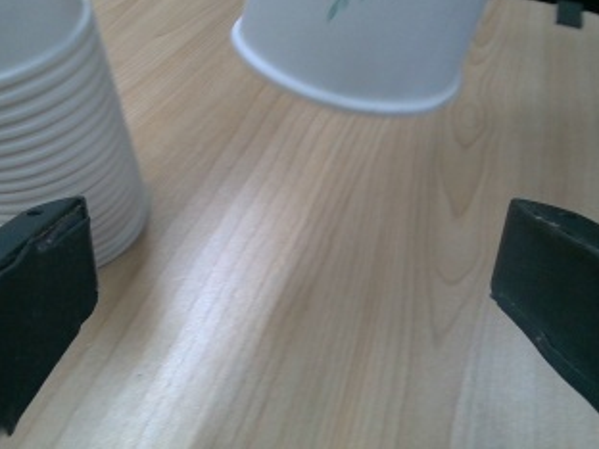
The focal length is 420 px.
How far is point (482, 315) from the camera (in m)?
0.184
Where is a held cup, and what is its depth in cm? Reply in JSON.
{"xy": [371, 47], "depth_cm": 9.7}
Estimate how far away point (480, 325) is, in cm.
18.1
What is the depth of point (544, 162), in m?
0.248
